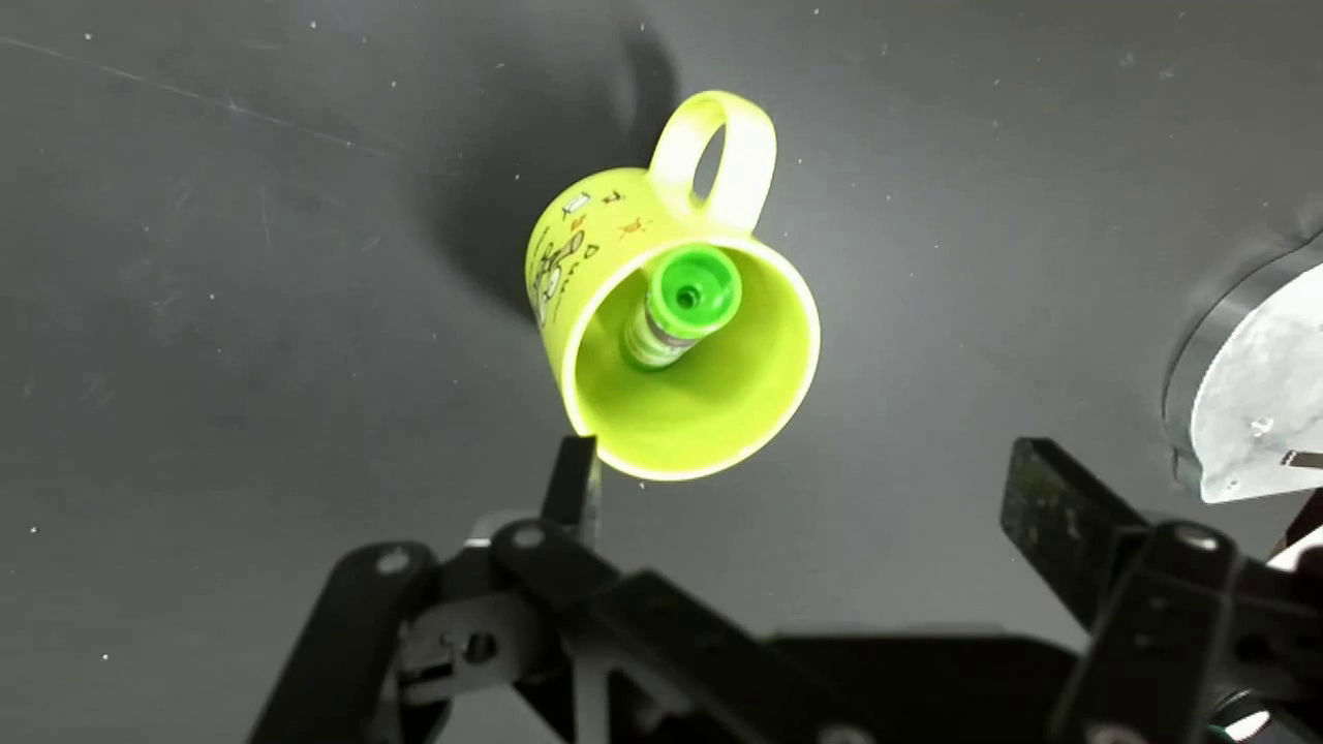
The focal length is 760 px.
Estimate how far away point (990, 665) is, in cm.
9.1
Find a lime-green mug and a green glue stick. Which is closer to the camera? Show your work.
Lime-green mug: pixel (682, 420), depth ≈ 28.2 cm
Green glue stick: pixel (690, 301), depth ≈ 23.6 cm
Compare the depths: 23.6 < 28.2
Closer: green glue stick
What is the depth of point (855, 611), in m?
0.472
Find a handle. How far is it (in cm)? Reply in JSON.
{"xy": [732, 208], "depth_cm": 23.5}
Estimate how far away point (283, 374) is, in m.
0.301
